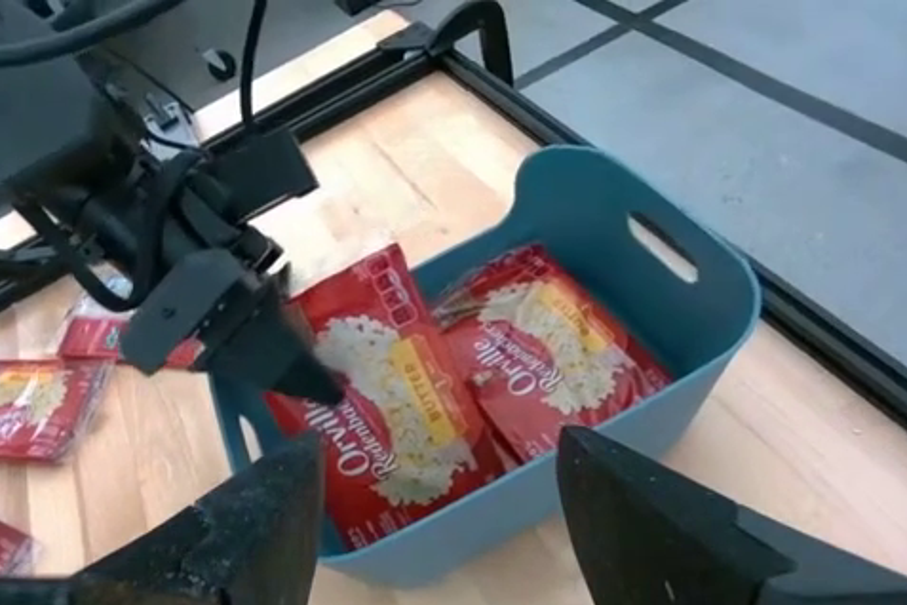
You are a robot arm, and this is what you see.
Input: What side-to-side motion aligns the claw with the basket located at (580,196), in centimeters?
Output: right: 11.6 cm
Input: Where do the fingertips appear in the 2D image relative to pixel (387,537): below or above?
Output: above
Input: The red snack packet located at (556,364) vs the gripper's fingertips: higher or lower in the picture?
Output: higher
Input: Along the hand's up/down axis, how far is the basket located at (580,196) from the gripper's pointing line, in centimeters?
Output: up: 0.8 cm
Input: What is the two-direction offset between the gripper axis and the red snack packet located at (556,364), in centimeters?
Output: right: 9.6 cm / down: 8.5 cm
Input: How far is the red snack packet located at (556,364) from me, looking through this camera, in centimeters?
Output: 37.2 cm
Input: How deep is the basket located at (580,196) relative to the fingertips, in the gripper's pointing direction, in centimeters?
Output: 29.7 cm
